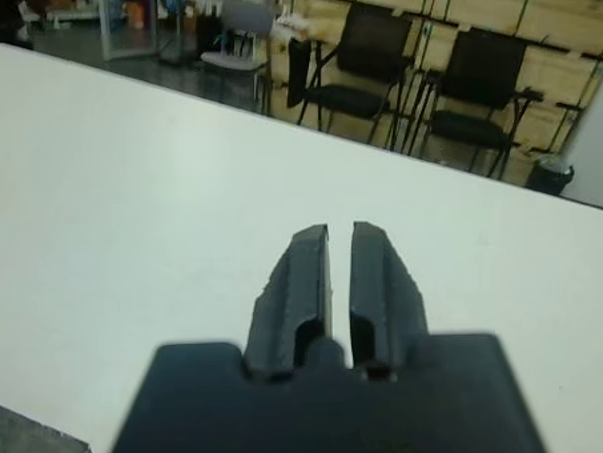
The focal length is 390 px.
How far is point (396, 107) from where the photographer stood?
2430mm

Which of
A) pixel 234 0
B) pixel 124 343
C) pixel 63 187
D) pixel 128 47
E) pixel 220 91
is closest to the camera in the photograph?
pixel 124 343

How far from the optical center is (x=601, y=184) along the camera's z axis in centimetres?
212.1

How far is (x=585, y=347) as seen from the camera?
270 millimetres

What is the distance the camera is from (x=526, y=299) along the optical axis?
1.028ft

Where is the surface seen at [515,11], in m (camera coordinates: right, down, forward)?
(1.178, -1.184, 2.134)

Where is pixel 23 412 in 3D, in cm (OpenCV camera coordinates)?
(-12.8, 8.6, 18.8)

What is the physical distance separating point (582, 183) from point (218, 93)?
7.873 ft

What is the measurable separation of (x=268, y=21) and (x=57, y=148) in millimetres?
2315

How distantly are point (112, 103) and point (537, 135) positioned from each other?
7.919 ft

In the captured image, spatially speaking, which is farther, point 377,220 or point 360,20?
point 360,20

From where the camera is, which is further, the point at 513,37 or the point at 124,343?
the point at 513,37

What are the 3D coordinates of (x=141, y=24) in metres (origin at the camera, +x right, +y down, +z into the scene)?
(-1.398, -1.775, 3.730)

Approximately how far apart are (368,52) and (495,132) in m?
0.86

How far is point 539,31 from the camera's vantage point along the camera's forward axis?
6.945 feet

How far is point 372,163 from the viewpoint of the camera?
0.53 meters

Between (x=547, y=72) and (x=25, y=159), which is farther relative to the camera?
(x=547, y=72)

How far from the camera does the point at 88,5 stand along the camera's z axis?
12.708 feet

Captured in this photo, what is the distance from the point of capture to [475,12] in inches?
87.33

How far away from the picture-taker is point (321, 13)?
2592 mm

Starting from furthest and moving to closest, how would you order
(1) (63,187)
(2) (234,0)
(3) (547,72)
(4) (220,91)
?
(4) (220,91) > (2) (234,0) > (3) (547,72) > (1) (63,187)

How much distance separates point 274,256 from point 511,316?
192 millimetres

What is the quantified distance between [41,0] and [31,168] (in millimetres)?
2005
